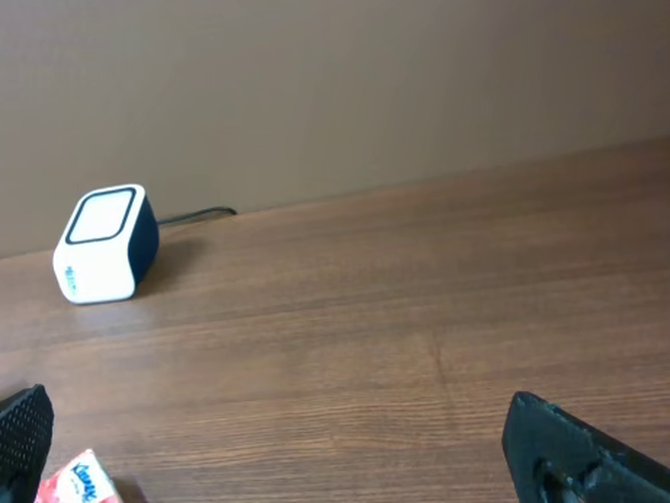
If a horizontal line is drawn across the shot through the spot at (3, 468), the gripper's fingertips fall above it.
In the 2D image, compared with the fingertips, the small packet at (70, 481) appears lower.
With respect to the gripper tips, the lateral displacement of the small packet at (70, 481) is 118 millimetres left.
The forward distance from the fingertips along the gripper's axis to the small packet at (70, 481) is 112 millimetres.
